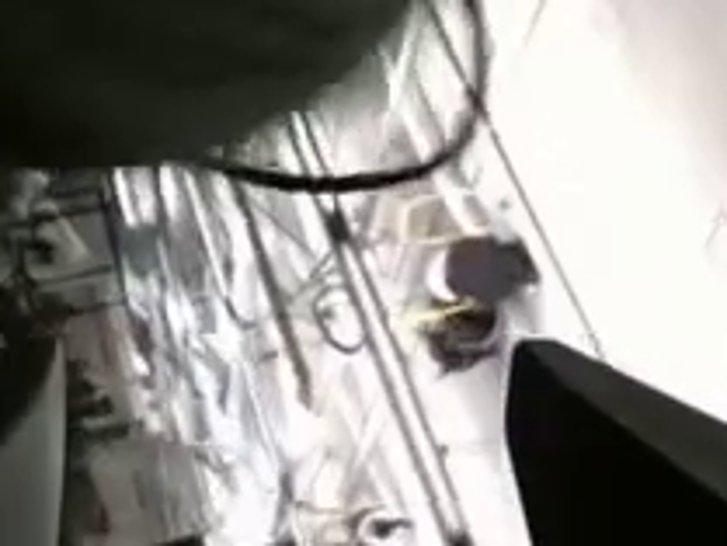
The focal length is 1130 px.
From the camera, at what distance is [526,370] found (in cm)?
10.3

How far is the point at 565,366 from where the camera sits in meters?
0.099

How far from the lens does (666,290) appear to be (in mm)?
3784

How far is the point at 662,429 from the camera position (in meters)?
0.088

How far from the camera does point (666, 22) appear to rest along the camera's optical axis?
339.2 centimetres

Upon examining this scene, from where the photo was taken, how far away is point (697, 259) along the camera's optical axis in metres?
3.586

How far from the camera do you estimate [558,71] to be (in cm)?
400.7

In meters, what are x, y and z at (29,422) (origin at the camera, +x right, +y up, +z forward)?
(-0.026, -0.012, 0.085)

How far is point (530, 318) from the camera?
448.2 centimetres

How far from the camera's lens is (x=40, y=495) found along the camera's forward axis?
9.0 centimetres

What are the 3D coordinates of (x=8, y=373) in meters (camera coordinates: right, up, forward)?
(-0.030, -0.009, 0.092)
